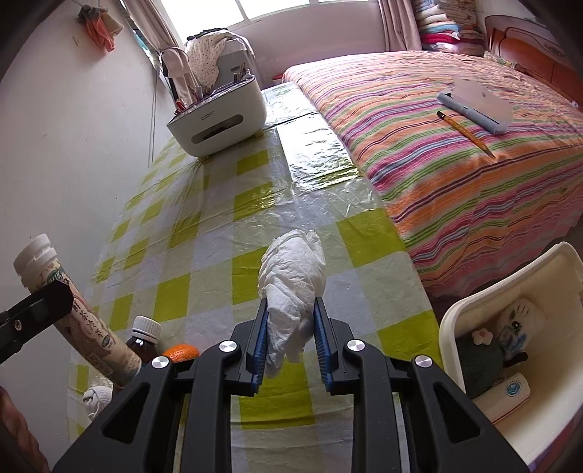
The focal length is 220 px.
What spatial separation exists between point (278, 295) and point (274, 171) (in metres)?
0.242

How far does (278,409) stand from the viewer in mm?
130

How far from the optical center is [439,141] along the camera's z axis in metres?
0.239

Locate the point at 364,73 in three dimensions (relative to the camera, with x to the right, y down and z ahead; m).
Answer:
(0.245, -0.587, 0.556)

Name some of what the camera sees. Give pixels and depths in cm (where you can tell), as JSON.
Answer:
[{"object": "white wad", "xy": [97, 398]}, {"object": "crumpled white tissue", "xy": [292, 284], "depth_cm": 11.5}, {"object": "brown bottle", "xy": [144, 342], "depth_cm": 16.9}, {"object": "cream bin", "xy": [459, 320], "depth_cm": 12.1}]

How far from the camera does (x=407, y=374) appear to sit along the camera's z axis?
6.6 cm

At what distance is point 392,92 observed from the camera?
38.8cm

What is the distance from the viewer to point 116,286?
0.283 metres

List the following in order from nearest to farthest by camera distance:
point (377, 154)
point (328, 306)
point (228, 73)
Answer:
1. point (328, 306)
2. point (377, 154)
3. point (228, 73)

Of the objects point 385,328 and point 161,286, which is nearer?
point 385,328

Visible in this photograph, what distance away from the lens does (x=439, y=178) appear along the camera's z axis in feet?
0.710

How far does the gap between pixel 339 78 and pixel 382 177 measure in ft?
1.893

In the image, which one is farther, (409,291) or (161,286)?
(161,286)

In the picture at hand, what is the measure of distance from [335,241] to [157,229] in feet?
0.980

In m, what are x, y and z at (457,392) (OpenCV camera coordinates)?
(0.054, 0.047, 0.046)

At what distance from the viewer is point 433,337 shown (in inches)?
4.97

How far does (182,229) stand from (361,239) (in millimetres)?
249

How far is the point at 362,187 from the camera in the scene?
0.236 meters
